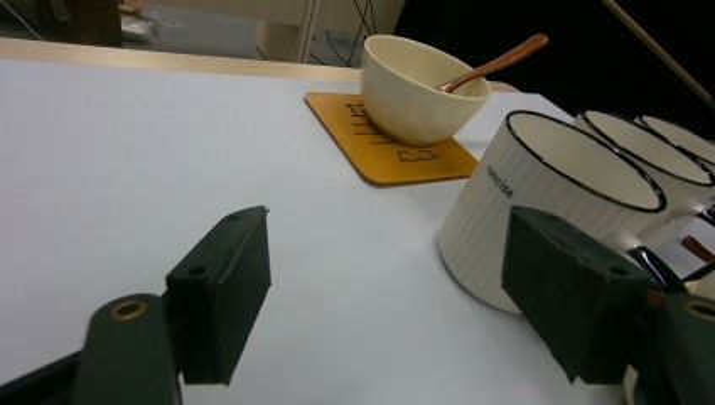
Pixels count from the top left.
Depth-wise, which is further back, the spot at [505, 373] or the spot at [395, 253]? spot at [395, 253]
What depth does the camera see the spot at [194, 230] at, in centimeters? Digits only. 19.8
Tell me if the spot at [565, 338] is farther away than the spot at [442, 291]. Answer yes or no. no
